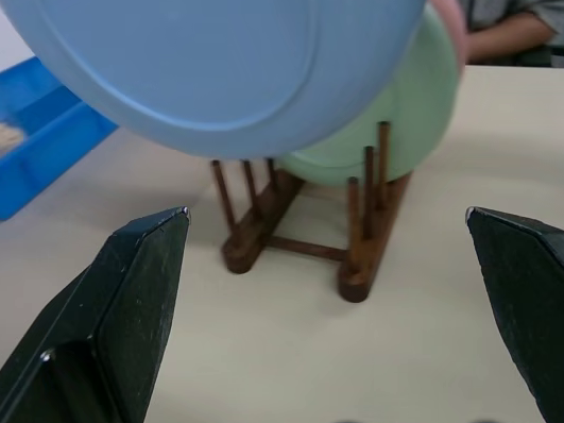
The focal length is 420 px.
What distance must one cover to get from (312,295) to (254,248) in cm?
6.3

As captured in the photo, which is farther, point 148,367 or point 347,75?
point 347,75

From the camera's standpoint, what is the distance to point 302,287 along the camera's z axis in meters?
0.314

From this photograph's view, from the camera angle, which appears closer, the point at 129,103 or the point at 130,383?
the point at 130,383

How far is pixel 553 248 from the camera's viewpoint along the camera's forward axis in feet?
0.238

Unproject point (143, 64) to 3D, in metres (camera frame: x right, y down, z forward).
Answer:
(-0.060, -0.064, 0.183)

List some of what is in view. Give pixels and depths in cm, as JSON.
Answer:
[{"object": "green plate", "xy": [403, 115], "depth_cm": 29.6}, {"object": "pink plate", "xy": [445, 20], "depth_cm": 27.8}]

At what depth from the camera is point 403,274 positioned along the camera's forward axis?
0.311m

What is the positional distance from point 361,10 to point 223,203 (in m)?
0.217

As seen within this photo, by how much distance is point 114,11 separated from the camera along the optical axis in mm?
169

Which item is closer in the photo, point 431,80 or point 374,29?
point 374,29

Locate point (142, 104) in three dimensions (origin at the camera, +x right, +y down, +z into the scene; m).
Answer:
(-0.066, -0.051, 0.200)

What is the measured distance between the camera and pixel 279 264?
1.101 feet

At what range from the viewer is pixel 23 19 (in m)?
0.184

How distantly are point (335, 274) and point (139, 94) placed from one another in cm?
19.2

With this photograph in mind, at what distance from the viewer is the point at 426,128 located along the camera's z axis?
11.79 inches

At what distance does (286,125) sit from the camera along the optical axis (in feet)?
0.623

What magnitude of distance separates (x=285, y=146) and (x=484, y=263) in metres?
0.124
